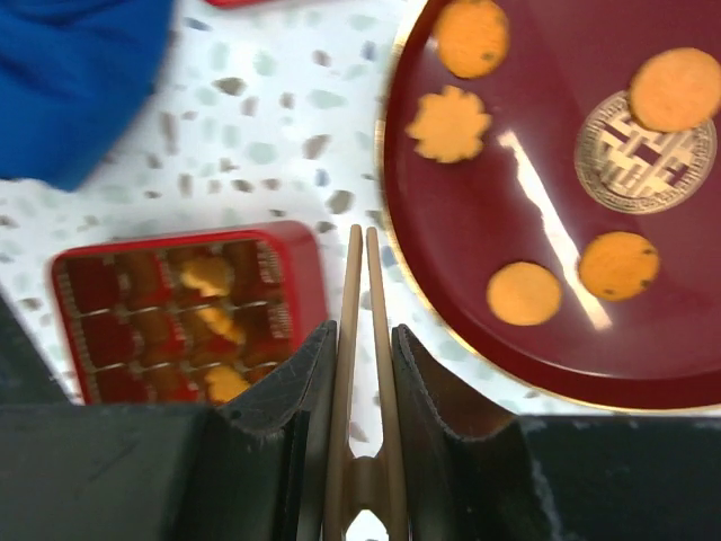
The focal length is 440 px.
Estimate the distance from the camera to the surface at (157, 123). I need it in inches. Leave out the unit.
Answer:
12.7
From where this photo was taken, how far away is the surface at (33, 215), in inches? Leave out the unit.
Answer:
14.6
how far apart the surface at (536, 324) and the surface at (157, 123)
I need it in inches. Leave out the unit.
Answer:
11.9
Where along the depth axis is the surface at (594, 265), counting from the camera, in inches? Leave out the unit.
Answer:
10.4
